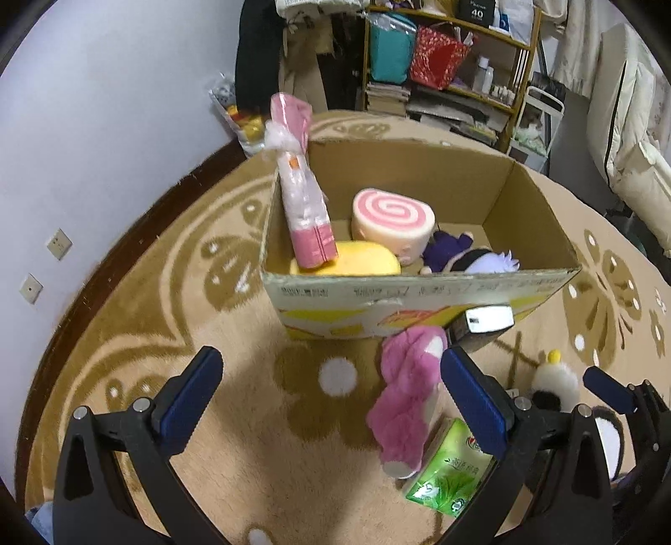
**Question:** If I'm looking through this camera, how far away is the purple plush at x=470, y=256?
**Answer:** 8.6 in.

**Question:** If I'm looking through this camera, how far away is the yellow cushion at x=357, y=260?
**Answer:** 8.2 in.

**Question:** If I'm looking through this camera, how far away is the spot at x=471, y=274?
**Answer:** 5.3 in.

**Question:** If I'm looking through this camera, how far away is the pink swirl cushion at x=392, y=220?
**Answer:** 9.0 in.

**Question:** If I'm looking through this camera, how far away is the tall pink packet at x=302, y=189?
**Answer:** 7.0 in.

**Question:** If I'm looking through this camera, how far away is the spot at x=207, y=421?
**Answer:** 7.0 in.

